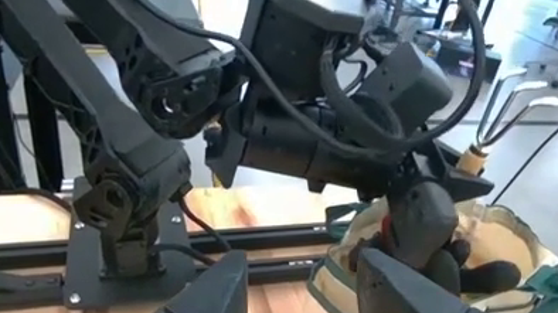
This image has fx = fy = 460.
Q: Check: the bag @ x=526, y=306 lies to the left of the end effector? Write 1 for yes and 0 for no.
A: 0
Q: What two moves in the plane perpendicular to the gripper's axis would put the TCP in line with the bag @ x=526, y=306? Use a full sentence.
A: To center the bag @ x=526, y=306 on the tool axis, the gripper moves 18.8 centimetres to the right and 14.9 centimetres down.
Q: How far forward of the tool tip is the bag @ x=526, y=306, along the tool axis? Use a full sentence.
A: Along where the gripper points, the separation between its tips and the bag @ x=526, y=306 is 19.6 centimetres.
